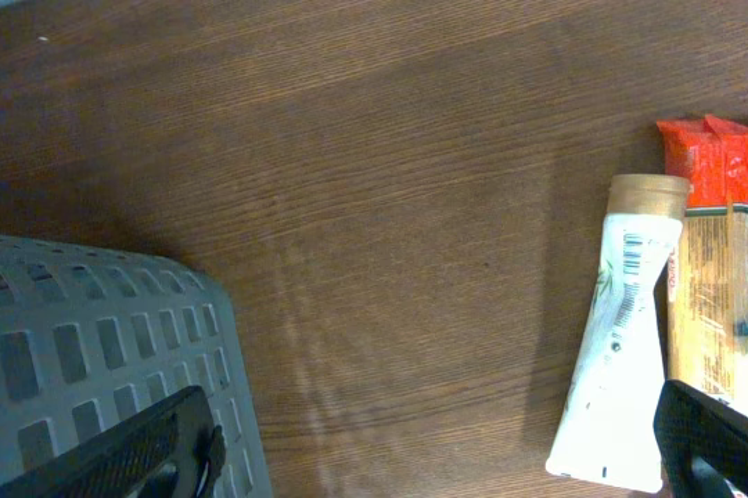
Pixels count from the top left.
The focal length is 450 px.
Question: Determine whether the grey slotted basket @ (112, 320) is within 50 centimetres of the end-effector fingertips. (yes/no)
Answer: yes

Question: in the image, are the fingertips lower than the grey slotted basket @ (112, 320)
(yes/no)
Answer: yes

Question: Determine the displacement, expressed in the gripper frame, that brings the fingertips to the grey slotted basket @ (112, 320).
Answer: 16.0 centimetres left; 5.6 centimetres down; 11.1 centimetres forward

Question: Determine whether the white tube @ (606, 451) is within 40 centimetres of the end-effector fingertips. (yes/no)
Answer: yes

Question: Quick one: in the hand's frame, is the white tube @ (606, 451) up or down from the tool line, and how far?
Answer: 18.8 centimetres down

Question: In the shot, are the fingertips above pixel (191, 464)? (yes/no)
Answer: yes

